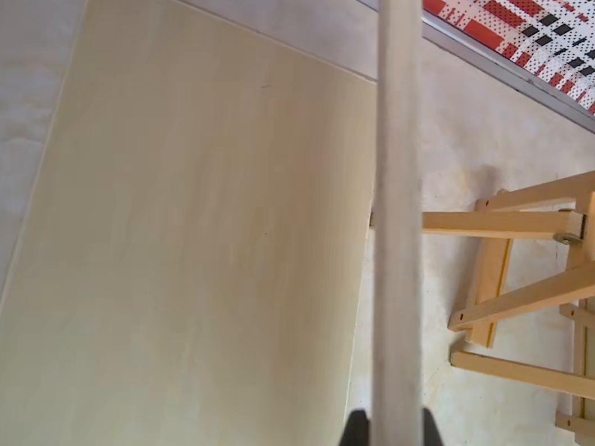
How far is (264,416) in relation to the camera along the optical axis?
387mm

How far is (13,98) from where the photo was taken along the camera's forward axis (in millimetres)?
370

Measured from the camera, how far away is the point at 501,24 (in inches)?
20.13

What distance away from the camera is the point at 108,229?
0.374 m

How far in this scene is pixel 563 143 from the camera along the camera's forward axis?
55.2 centimetres

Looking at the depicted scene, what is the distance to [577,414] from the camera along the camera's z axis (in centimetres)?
45.2

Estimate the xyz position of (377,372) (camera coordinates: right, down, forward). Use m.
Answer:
(0.015, 0.025, 0.065)

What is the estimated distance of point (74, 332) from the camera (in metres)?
0.362

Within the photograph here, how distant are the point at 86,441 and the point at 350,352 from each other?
0.234 m

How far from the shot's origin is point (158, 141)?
15.35 inches

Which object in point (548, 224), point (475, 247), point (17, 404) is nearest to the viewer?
point (548, 224)

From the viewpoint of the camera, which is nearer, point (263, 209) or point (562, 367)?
point (263, 209)

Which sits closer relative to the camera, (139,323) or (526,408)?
(139,323)

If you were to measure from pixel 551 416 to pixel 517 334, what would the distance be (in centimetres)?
13.2

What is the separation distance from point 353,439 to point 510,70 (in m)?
0.641

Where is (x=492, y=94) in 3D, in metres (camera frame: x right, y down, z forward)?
(0.294, -0.182, 0.515)

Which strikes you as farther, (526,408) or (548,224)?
(526,408)

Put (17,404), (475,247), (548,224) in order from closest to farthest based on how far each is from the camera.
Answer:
1. (548,224)
2. (17,404)
3. (475,247)

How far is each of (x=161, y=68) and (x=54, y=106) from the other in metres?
0.089

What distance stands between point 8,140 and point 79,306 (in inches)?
5.34

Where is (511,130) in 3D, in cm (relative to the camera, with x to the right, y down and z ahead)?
(32.7, -13.4, 51.9)

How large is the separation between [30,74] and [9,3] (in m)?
0.057

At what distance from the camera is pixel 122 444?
0.361 meters
